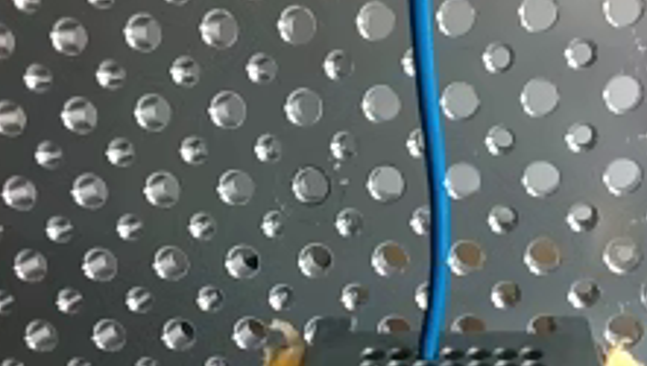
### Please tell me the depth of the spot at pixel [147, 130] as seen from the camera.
24.1 centimetres

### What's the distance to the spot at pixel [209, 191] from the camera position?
23.9 centimetres

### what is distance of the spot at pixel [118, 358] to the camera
25.3 centimetres

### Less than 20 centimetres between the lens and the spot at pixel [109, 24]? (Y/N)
N

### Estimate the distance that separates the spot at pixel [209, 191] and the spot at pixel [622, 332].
11.4 centimetres

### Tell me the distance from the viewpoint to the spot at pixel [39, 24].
24.4 centimetres

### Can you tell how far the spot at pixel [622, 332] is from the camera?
21.8 centimetres

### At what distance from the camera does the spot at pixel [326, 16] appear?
22.5 centimetres

